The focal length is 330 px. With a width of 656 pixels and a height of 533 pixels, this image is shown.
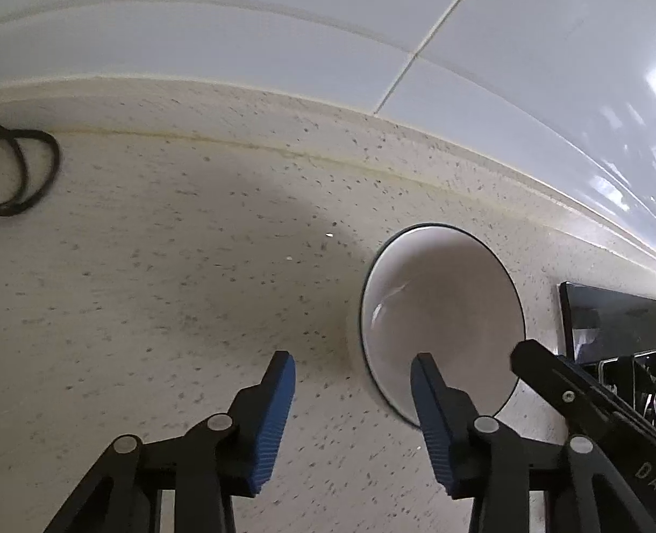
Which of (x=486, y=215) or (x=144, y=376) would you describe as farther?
(x=486, y=215)

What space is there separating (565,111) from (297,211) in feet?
0.68

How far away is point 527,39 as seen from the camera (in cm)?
13.2

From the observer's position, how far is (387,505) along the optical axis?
0.16 meters

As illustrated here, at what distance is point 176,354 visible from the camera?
0.492 feet

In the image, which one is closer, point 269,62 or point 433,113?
point 269,62

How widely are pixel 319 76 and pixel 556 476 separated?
0.21m

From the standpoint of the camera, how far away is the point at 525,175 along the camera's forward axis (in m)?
0.25

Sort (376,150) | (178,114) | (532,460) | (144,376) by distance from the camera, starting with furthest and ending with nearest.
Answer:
(376,150) > (178,114) > (144,376) > (532,460)

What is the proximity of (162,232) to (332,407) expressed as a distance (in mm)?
132

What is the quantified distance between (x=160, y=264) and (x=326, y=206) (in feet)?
0.34

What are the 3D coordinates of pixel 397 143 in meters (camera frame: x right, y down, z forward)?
(0.047, -0.087, 0.219)

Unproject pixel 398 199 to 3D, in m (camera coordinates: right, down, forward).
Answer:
(0.050, -0.047, 0.228)

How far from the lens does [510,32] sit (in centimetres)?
13.0

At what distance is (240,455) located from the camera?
68 millimetres

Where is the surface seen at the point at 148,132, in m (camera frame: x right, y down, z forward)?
(-0.115, -0.085, 0.178)

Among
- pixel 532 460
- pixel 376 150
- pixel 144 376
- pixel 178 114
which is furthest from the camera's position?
pixel 376 150

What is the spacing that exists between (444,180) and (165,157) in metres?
0.20

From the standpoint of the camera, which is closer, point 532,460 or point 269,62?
point 532,460

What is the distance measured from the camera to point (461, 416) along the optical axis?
7.7 centimetres

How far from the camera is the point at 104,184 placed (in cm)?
16.0

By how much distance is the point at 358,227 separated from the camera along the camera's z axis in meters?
0.21

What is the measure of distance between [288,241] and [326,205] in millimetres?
35
